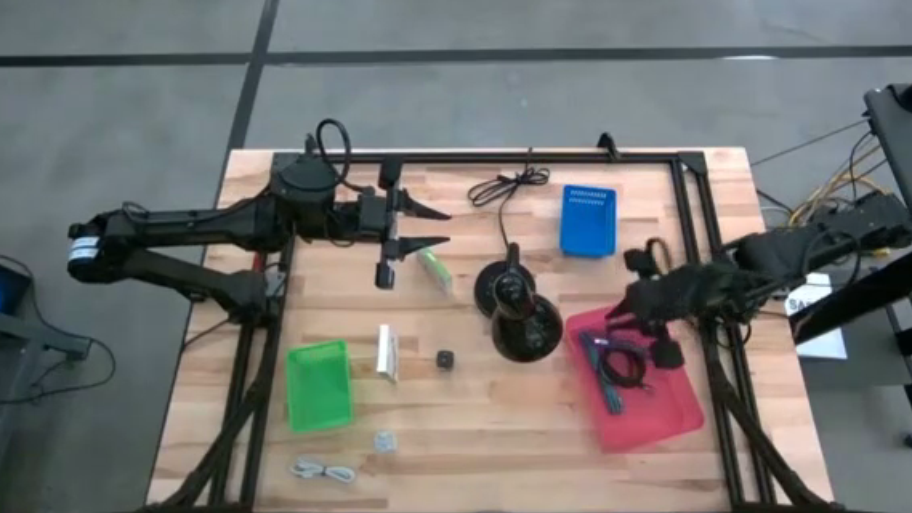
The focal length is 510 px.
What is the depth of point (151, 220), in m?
0.67
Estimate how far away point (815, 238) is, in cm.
68.4
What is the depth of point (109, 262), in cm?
67.9
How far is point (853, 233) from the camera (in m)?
0.68
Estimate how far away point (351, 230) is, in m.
0.69
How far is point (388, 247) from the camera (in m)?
0.69
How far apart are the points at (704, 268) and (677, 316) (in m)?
0.13
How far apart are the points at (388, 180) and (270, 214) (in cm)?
16.6
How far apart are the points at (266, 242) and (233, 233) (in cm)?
4.5
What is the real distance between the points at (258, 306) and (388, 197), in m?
0.37
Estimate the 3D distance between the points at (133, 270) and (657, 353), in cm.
76.7
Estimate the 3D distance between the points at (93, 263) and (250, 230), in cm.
20.9
